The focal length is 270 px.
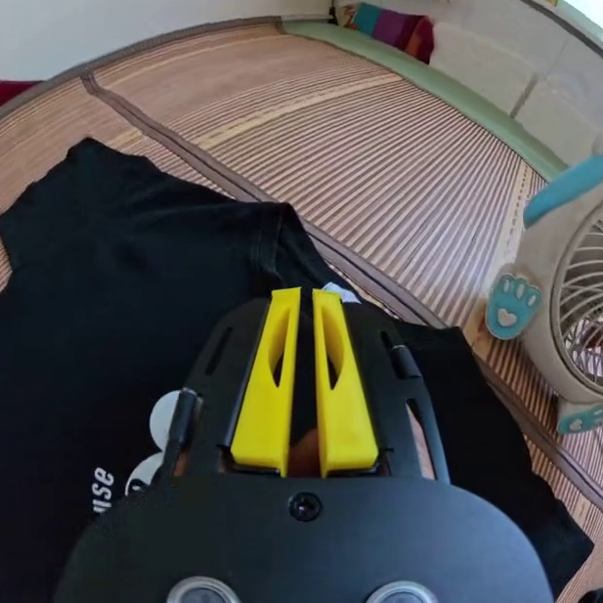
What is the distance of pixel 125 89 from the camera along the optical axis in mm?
517

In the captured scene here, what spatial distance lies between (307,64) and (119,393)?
952 mm

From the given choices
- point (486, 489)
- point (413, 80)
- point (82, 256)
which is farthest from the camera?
point (413, 80)

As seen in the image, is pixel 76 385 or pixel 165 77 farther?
pixel 165 77

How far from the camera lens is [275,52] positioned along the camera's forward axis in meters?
0.69

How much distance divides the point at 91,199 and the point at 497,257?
0.67 metres

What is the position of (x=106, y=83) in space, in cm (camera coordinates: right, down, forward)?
(-59.3, -64.9, 53.5)

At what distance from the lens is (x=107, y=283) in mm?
279

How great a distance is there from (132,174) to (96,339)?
0.28m

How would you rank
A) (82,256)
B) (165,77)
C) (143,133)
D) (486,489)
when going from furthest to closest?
(165,77)
(143,133)
(82,256)
(486,489)

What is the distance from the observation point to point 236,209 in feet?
1.10

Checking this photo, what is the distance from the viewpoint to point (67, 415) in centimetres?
20.8

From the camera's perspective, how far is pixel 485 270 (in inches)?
14.78

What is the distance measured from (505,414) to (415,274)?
0.21 metres

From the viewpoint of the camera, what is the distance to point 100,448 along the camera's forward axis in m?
0.20

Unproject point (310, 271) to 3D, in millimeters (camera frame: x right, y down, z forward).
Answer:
(10, -35, 314)

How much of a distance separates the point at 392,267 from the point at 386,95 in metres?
0.63

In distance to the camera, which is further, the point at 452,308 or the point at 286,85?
the point at 286,85

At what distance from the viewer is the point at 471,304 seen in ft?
1.12

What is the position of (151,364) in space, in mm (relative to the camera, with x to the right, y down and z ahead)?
(-149, 63, 248)

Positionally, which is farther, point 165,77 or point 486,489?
point 165,77

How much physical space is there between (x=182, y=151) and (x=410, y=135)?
49.5 cm

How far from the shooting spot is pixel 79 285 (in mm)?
272
